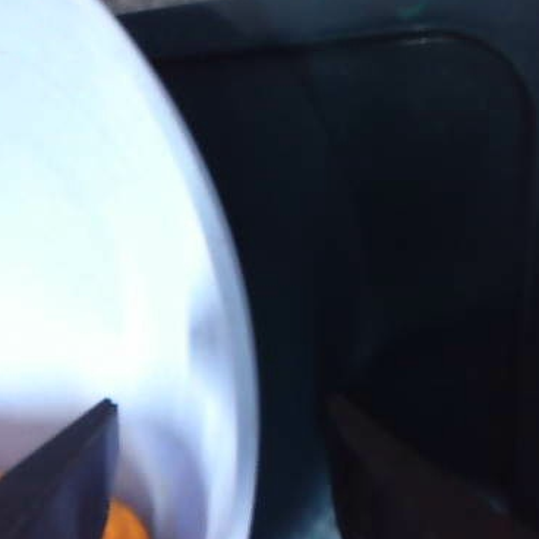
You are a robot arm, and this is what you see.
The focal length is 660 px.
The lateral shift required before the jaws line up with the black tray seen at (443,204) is 36 millimeters right.
